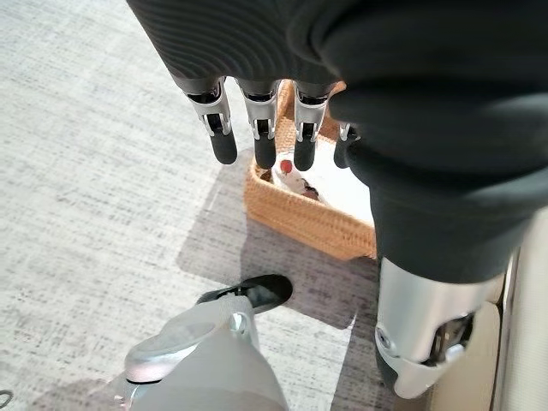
From this vantage point, how far off is the spot at (289, 225)?
A. 0.515 m
B. 0.351 m
C. 0.240 m
D. 0.164 m
A
From this vantage point, how far off is the spot at (79, 360)?
A. 0.463 m
B. 0.921 m
A
From this vantage point, how far off is the spot at (30, 283)?
A. 0.479 m
B. 0.188 m
C. 0.300 m
D. 0.765 m
A
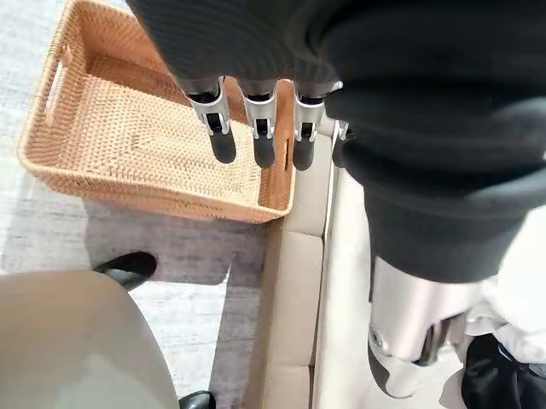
From this vantage point, how far off is the spot at (322, 397)?
A. 0.430 m
B. 0.634 m
C. 1.381 m
D. 0.936 m
A
From this vantage point, how far off is the spot at (51, 379)?
A. 0.033 m
B. 0.141 m
C. 0.068 m
B
From this vantage point, how far off is the spot at (234, 388)?
A. 0.152 m
B. 0.299 m
C. 0.590 m
D. 0.077 m
C
